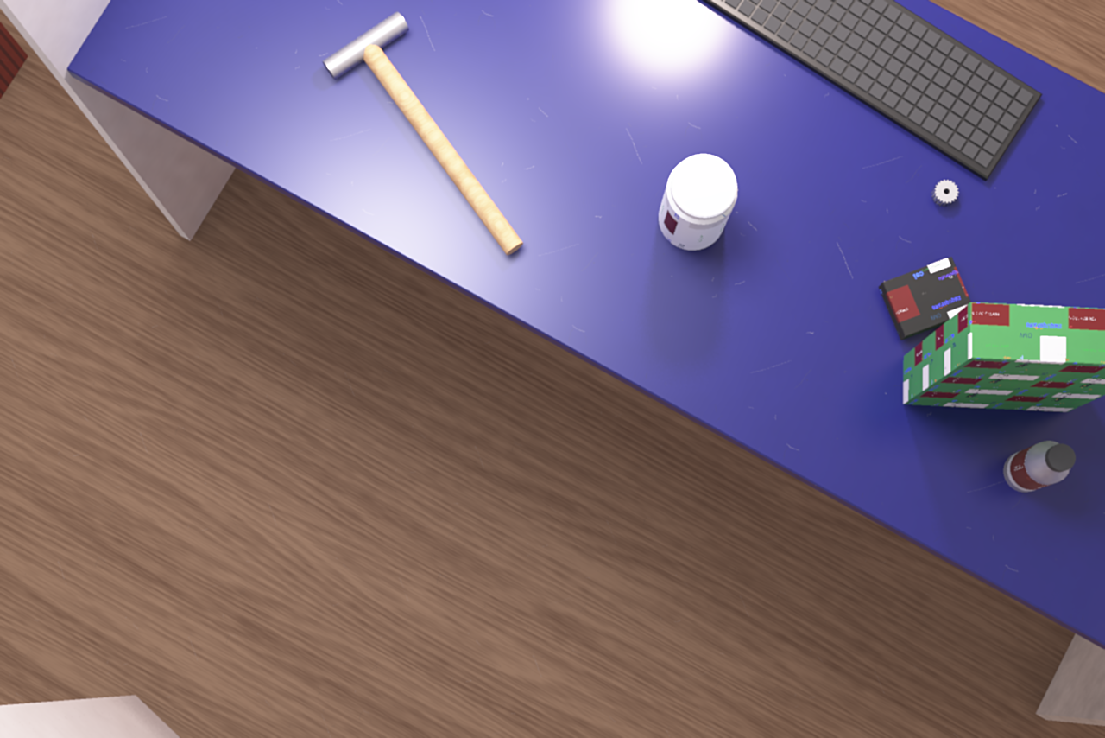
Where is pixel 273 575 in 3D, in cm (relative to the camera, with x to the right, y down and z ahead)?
(-45.7, 33.7, 277.6)

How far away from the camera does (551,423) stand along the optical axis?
2.827 m

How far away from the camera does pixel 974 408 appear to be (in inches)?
79.37

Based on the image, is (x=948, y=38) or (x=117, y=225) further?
(x=117, y=225)

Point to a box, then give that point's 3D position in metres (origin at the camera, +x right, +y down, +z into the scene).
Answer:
(925,297), at (0.442, -0.085, 2.011)

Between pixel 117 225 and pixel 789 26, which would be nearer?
pixel 789 26

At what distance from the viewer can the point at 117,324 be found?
284.3 cm

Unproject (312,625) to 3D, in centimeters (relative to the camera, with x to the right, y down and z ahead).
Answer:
(-39.1, 41.7, 276.3)

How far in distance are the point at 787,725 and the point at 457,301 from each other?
886 millimetres

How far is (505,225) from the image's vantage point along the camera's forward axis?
201.9 centimetres

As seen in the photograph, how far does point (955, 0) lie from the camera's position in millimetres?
2969

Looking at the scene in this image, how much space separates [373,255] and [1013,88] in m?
1.191

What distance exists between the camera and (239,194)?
9.465 feet

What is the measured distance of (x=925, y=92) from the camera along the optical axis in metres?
2.068

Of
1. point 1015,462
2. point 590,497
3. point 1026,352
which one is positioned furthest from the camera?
point 590,497

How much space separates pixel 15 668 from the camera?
2742 mm

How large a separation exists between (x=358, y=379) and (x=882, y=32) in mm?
1134

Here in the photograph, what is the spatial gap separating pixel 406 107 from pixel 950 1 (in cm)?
131.5
